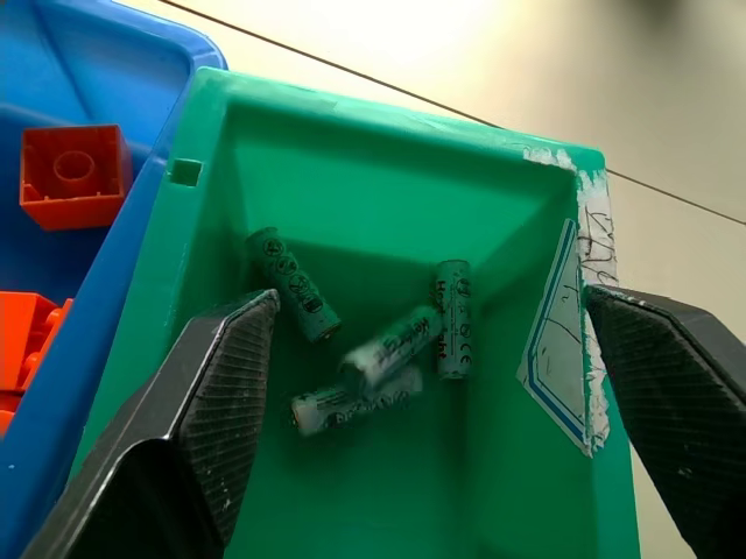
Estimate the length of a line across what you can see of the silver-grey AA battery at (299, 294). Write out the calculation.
True size ≈ 5.0 cm
Opposite edges: (255, 232), (329, 337)
Size in pixels = √((329 − 255)² + (337 − 232)²) = 128 px
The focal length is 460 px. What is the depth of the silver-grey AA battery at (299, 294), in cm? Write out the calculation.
Depth = focal length × true size / size in pixels = 460 × 5.0 / 128 = 18.0 cm
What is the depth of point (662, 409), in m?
0.073
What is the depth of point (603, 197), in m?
0.136
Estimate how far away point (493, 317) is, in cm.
18.3
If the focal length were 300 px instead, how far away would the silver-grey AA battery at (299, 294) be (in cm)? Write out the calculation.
Depth = focal length × true size / size in pixels = 300 × 5.0 / 128 = 11.7 cm
